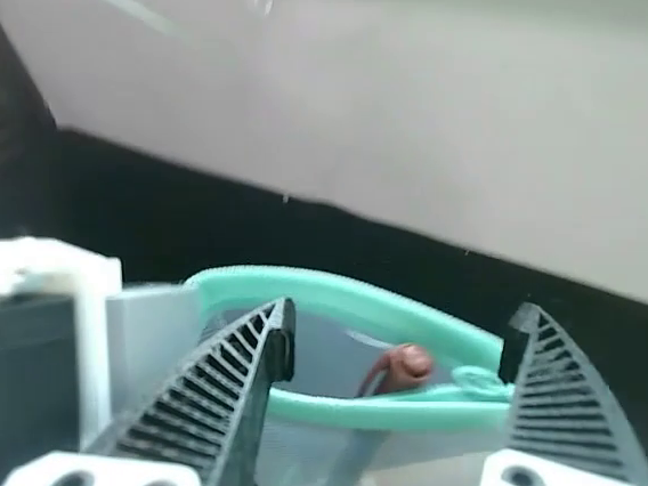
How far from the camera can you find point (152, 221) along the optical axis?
1.785ft

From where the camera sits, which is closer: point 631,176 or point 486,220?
point 631,176

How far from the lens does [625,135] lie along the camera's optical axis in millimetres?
312

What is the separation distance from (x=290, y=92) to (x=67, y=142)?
386 millimetres

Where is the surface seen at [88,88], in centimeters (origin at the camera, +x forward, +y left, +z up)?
(55.4, 25.5, 16.7)

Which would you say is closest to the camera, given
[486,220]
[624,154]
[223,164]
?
[624,154]

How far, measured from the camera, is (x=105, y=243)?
531 mm

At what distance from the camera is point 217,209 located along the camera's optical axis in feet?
1.782

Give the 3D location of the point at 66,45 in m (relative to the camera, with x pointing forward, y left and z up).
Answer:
(0.513, 0.259, 0.199)

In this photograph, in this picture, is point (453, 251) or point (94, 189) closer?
point (453, 251)

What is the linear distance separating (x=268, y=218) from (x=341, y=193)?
85 millimetres

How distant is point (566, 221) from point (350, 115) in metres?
0.177

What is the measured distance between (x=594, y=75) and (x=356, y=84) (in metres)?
0.155

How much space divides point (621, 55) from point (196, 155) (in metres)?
0.404

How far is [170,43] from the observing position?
1.439 ft

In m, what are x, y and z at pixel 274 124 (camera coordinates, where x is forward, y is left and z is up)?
(0.458, 0.044, 0.105)

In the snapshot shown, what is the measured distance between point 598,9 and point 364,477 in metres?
0.302

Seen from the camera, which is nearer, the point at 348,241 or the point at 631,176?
the point at 631,176

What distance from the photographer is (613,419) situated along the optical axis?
0.088m

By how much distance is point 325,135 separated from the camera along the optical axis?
43.5 cm

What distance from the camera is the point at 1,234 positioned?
561 mm

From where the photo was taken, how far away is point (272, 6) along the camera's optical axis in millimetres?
357

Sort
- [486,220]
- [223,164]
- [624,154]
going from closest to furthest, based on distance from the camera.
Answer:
1. [624,154]
2. [486,220]
3. [223,164]
